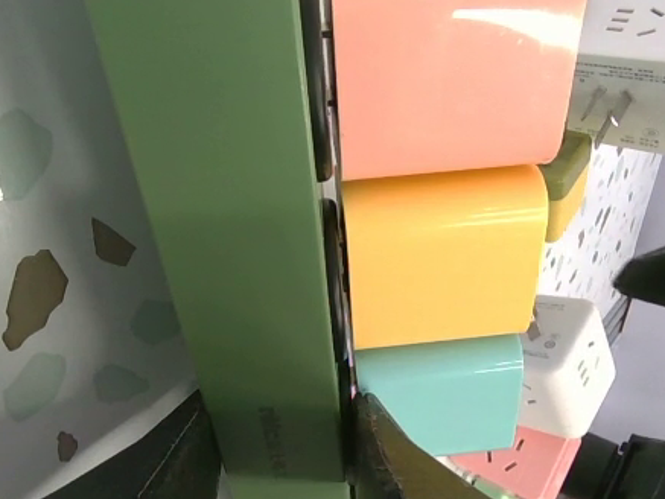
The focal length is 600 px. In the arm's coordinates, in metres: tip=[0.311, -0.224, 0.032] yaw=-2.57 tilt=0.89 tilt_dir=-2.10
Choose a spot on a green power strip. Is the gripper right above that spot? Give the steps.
Green power strip: pixel (194, 9)
Spot straight below the gripper: (209, 358)
Error right in the picture ≈ -0.029 m
Error up in the picture ≈ 0.089 m
Picture right, in the arm's axes = (cos(yaw), sin(yaw)) = (cos(-2.57), sin(-2.57)) = (-0.841, -0.541)
Picture up, in the arm's axes = (-sin(yaw), cos(yaw)) = (0.541, -0.841)
Move = error right · picture right + error up · picture up = -0.029 · (-0.841, -0.541) + 0.089 · (0.541, -0.841) = (0.073, -0.059) m
New position = tip + move = (0.311, -0.224) + (0.073, -0.059) = (0.384, -0.283) m
Length of the move = √(0.073² + (-0.059)²) = 0.094 m
Lined up (within 0.02 m)? 0.094 ≥ 0.02, so no
